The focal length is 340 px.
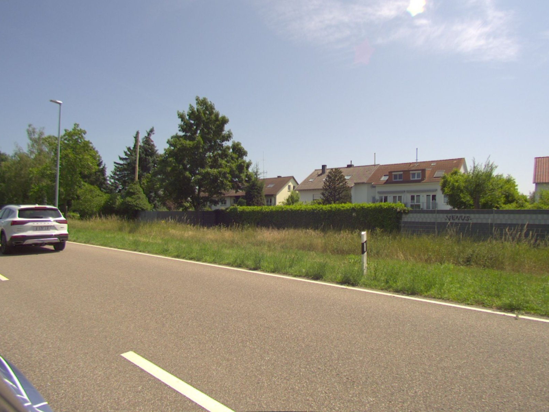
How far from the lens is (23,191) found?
4856 cm

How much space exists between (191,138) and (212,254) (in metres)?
17.0

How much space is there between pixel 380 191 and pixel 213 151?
30.1m

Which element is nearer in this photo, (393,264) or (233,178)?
(393,264)

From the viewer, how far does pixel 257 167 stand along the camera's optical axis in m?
32.7

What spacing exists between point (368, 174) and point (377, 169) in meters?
1.71

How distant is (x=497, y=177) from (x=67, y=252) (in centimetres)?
2074

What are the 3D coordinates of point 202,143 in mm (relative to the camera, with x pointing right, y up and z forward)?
(-5202, 4421, 25178)

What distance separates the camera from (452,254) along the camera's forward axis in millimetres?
9464

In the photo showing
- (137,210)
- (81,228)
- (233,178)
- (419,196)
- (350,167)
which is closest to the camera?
(81,228)

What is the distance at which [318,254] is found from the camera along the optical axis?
39.1 ft

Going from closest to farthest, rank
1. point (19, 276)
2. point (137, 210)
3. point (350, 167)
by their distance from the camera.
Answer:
point (19, 276) < point (137, 210) < point (350, 167)

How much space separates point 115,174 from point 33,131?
12517mm

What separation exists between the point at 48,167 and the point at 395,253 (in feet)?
153

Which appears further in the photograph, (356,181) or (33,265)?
(356,181)

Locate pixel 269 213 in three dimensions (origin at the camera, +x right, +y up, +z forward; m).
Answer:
(-0.32, -0.52, 24.70)

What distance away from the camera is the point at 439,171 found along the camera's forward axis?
151 feet

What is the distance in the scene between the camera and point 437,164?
158 feet

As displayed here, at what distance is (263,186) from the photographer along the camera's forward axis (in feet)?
107

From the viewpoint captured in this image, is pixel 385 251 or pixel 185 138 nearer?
pixel 385 251

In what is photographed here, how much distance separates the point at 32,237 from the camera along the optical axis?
1128 cm

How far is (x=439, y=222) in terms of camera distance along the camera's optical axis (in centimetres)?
1687

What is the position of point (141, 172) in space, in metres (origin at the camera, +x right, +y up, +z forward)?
(-16.38, 3.96, 42.73)
